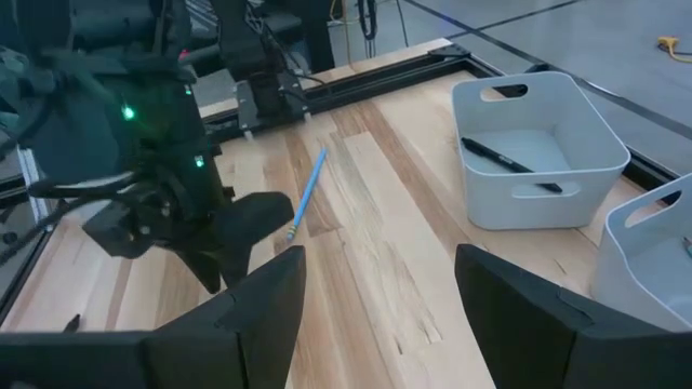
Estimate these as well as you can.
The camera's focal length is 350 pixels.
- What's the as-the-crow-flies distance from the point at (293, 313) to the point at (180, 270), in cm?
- It's about 36.7 centimetres.
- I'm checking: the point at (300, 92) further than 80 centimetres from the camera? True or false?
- false
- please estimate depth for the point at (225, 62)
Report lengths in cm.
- 53.4 centimetres or so.
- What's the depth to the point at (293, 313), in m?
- I'd estimate 0.089 metres.
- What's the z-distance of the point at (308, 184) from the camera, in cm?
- Looks like 47.3 centimetres.
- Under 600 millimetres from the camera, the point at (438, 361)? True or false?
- true
